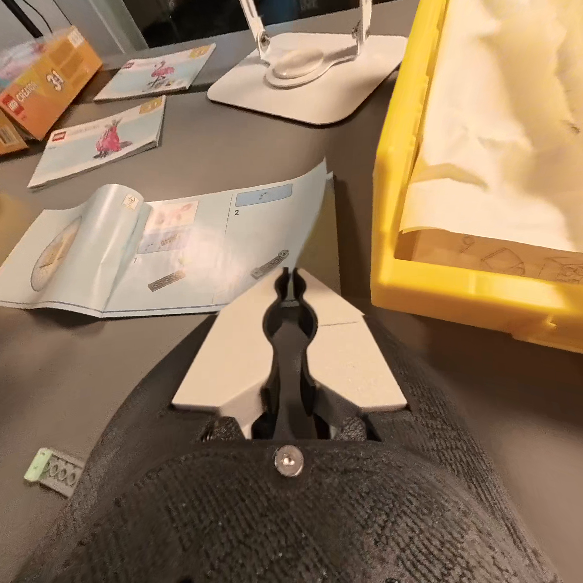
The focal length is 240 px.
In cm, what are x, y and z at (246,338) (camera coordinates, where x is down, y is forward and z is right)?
(1.6, 8.5, -1.6)

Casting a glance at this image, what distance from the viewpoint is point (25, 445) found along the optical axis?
0.559ft

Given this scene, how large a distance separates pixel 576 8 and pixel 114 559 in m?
0.219

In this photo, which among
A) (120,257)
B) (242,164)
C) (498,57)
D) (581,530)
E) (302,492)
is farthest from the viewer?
(242,164)

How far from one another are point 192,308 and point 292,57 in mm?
336

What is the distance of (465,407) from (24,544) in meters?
0.261

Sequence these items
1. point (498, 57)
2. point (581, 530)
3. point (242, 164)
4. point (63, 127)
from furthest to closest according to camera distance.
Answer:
1. point (63, 127)
2. point (242, 164)
3. point (498, 57)
4. point (581, 530)

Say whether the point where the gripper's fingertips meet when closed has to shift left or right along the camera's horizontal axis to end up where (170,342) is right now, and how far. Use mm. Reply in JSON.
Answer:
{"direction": "left", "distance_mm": 89}

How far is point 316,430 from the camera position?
0.441ft

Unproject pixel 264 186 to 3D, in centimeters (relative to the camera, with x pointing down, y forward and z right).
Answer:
(-9.9, 23.0, -2.6)

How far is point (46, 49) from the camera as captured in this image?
417 millimetres

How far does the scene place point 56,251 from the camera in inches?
9.91

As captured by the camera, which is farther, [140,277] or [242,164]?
[242,164]

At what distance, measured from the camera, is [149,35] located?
2.764m

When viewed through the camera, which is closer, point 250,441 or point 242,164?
point 250,441

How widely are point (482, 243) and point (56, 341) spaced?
304 millimetres

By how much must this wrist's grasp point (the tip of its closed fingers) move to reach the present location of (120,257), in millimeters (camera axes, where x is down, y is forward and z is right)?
(-18, 74, -159)

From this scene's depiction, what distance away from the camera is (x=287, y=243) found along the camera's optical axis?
0.639 feet

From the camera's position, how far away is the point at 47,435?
0.170 m

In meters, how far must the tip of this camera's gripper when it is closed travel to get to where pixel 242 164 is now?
0.162

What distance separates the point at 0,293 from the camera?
25.2 centimetres

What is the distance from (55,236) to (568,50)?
0.417 meters

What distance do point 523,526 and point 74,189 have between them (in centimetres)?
48.4

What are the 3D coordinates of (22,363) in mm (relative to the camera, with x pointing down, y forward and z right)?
(60, 204, -225)

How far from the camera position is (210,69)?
37.7 centimetres

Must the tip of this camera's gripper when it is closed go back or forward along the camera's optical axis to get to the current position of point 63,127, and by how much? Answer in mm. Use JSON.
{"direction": "forward", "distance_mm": 256}
